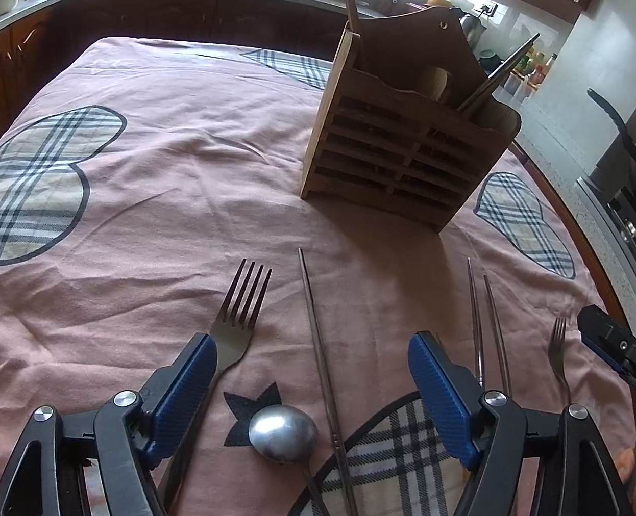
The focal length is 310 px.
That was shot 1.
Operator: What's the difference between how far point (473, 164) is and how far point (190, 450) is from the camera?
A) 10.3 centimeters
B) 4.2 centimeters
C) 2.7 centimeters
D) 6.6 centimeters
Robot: A)
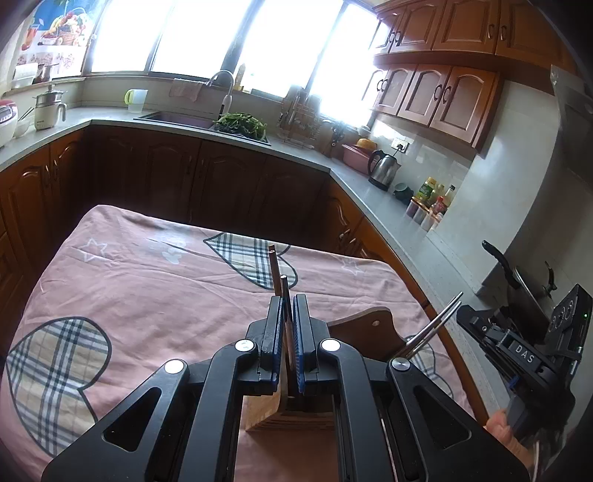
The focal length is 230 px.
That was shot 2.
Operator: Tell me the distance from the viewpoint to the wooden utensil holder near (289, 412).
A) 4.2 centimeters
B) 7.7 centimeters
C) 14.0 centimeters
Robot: C)
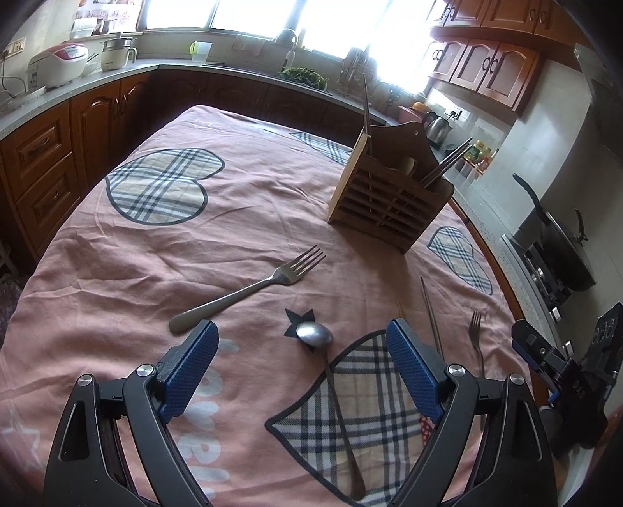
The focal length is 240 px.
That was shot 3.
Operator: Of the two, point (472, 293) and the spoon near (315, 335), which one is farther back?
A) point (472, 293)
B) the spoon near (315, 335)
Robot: A)
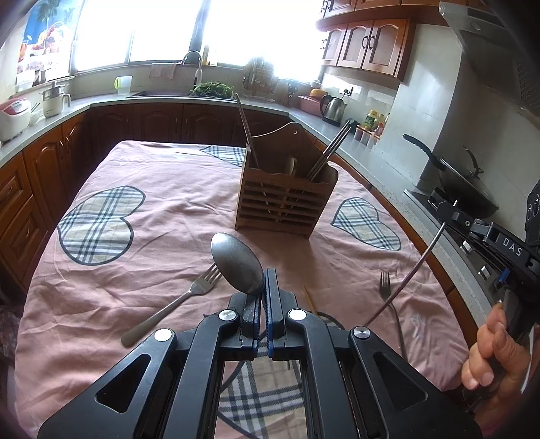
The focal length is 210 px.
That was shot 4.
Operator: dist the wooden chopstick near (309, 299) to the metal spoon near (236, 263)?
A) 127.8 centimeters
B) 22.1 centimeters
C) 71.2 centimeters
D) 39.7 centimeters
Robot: B)
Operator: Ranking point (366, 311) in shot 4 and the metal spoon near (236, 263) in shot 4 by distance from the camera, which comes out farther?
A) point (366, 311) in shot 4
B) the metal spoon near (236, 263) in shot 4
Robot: A)
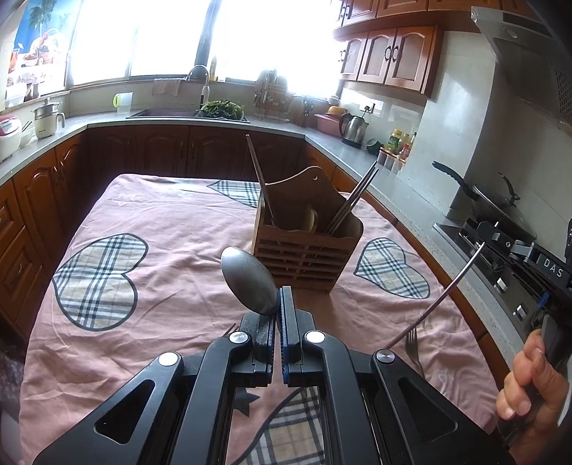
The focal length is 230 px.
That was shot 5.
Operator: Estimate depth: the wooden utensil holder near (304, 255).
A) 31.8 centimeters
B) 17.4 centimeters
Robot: A)
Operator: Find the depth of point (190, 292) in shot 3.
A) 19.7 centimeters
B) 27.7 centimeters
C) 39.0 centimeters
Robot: A)
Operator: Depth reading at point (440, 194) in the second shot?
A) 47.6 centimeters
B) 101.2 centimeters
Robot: B)
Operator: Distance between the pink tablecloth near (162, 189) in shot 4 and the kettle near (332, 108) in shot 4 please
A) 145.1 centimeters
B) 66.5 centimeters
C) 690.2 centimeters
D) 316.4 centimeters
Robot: A)
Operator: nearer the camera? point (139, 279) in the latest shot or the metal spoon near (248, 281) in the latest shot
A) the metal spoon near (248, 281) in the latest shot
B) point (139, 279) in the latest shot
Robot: A)
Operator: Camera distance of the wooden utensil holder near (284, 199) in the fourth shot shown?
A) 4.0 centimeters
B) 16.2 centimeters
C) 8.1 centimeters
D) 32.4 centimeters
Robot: D)
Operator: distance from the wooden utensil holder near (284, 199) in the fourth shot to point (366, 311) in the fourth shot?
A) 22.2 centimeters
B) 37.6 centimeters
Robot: A)
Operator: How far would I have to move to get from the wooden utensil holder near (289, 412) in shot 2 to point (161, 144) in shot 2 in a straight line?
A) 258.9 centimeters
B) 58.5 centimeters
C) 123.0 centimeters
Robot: C)
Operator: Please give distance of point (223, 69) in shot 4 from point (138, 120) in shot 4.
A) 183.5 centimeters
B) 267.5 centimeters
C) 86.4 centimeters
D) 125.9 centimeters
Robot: C)
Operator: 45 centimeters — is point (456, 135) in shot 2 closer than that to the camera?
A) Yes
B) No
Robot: B)
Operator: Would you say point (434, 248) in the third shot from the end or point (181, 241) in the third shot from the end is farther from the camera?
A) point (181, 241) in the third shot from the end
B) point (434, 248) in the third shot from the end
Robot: B)
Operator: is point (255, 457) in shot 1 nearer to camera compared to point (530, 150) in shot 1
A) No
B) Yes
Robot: B)
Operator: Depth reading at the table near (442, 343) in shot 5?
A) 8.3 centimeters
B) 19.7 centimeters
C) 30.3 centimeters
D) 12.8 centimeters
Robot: C)
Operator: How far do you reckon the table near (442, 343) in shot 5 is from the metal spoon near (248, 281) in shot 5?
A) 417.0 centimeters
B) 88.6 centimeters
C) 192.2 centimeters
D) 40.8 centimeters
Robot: D)
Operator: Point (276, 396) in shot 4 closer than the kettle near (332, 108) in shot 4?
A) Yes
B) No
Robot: A)
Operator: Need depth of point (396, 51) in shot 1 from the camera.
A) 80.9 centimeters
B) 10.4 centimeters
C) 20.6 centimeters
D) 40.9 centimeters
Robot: C)
